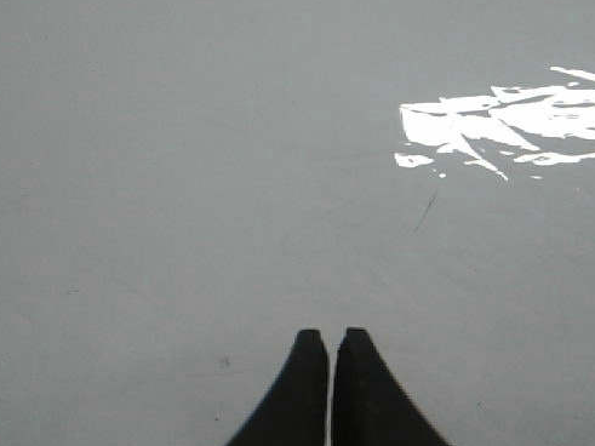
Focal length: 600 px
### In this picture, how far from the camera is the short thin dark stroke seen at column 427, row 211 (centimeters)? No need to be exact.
Depth: 21 cm.

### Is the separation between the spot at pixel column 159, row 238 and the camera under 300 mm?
Yes

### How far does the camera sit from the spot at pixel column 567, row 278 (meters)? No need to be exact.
I'd say 0.19 m.

